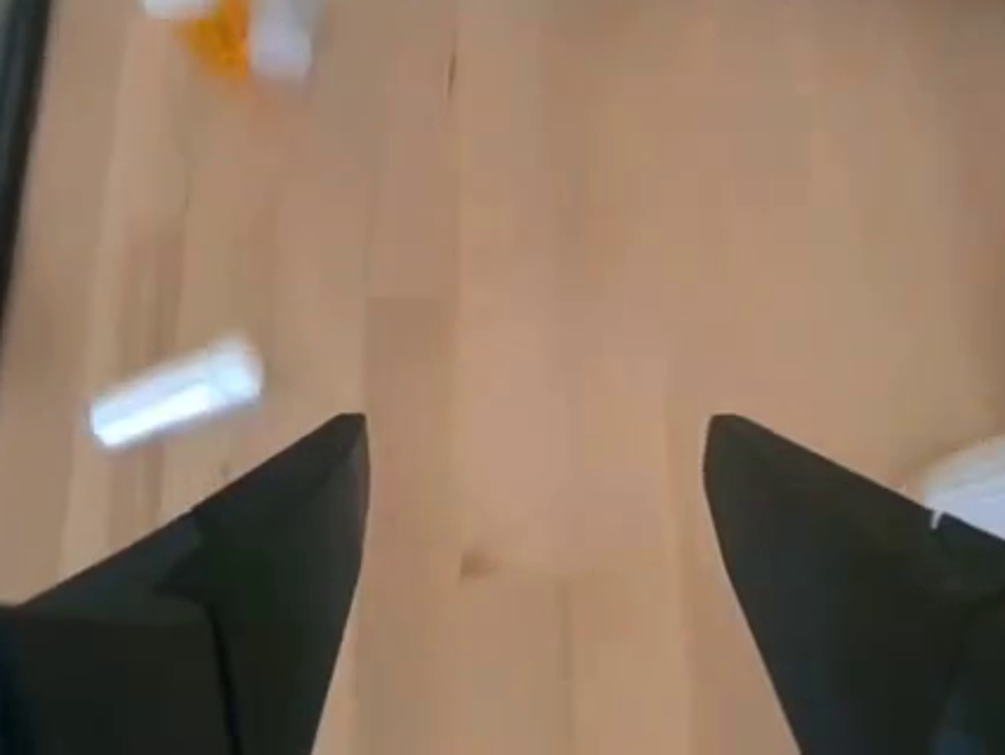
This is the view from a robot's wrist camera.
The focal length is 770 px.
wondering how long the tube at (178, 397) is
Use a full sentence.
The estimate for the length of the tube at (178, 397) is 8.1cm.
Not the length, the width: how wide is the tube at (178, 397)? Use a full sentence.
The real-world width of the tube at (178, 397) is close to 3.1cm.
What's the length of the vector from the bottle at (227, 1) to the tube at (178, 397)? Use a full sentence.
distance from the bottle at (227, 1) to the tube at (178, 397) is roughly 19.0cm
